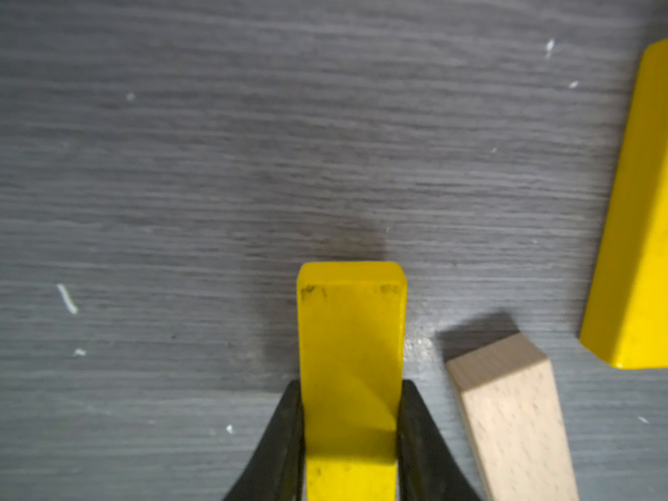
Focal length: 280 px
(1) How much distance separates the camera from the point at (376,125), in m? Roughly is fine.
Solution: around 0.08 meters
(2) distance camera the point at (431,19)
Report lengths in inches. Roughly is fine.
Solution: around 3 inches
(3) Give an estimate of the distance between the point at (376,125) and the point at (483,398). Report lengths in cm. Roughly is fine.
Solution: around 8 centimeters
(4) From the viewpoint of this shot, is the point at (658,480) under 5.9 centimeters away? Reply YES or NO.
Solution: NO
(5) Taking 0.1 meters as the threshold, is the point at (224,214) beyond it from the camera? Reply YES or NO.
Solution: NO
